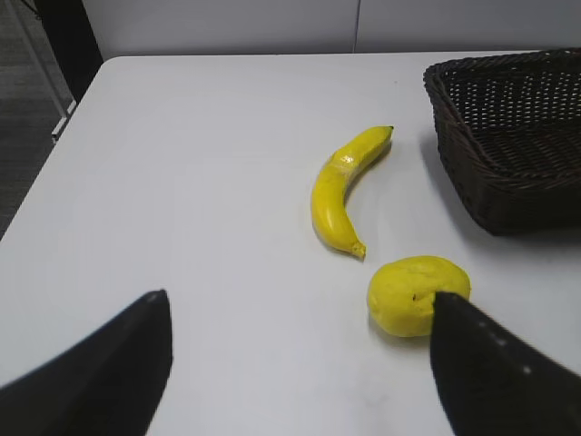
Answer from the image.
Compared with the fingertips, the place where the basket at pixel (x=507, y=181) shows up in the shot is higher.
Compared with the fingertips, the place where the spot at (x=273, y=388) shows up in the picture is lower.
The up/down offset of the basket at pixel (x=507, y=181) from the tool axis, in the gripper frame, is 42 millimeters down.
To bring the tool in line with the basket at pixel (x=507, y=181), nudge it right.
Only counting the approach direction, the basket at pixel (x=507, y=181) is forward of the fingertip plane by 266 millimeters.
